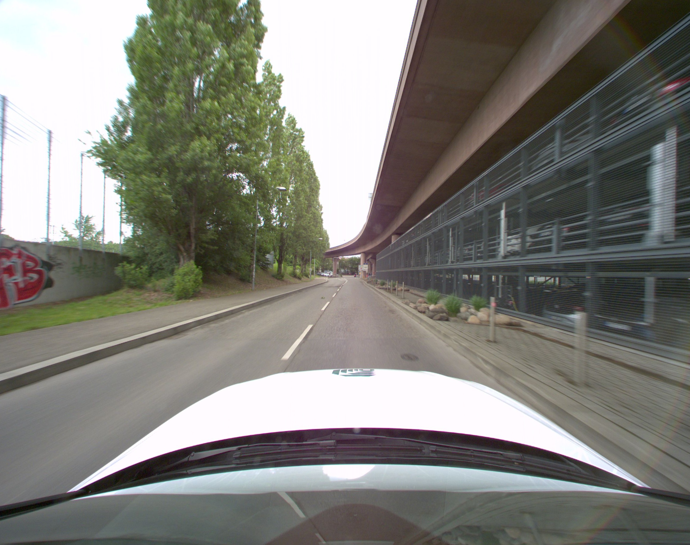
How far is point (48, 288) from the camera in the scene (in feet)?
38.7

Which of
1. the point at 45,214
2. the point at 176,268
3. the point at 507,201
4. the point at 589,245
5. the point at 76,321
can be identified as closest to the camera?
the point at 589,245

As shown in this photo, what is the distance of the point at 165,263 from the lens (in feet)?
59.1

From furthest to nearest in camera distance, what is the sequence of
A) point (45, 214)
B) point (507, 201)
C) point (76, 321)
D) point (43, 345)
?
point (45, 214), point (507, 201), point (76, 321), point (43, 345)

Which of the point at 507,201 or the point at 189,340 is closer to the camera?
the point at 189,340

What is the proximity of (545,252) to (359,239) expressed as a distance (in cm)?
6874

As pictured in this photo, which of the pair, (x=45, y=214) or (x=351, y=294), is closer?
(x=45, y=214)

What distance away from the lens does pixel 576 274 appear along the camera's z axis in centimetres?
678

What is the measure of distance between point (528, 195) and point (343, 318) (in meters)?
7.25

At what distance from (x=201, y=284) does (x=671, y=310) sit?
17001 millimetres

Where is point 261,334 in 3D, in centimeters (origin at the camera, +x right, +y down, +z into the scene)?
(-220, 157, 643)

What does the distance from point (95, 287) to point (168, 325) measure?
1423cm

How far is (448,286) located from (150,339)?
13998 millimetres

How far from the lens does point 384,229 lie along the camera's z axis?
5399 centimetres

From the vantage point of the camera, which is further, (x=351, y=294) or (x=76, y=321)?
(x=351, y=294)

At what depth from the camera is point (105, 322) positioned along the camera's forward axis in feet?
23.0

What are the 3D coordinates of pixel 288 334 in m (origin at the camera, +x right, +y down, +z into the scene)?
(-1.53, 1.56, 6.42)

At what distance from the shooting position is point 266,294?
627 inches

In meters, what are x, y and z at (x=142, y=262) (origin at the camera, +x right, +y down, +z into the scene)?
(-16.02, -0.66, 19.91)

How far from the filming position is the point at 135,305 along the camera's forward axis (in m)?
11.5

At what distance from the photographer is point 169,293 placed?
1413 centimetres

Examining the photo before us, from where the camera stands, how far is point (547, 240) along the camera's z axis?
749 cm

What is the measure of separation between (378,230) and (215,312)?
5020 cm
